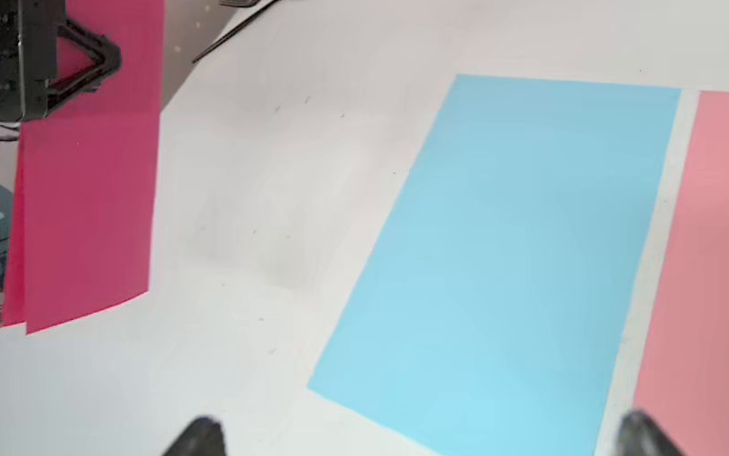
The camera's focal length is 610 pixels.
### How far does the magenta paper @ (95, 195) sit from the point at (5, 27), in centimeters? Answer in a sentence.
The distance from the point at (5, 27) to the magenta paper @ (95, 195) is 12.4 centimeters.

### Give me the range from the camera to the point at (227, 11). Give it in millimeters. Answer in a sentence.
The point at (227, 11) has a depth from the camera of 942 millimeters.

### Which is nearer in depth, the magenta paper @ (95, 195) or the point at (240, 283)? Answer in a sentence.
Of the magenta paper @ (95, 195) and the point at (240, 283), the shallower in depth is the magenta paper @ (95, 195).

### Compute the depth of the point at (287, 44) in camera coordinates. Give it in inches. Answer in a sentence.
In this image, the depth of the point at (287, 44) is roughly 29.8 inches.

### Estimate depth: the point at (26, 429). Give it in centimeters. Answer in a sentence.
The z-distance from the camera to the point at (26, 429) is 61.1 centimeters.

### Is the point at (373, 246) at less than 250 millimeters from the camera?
no

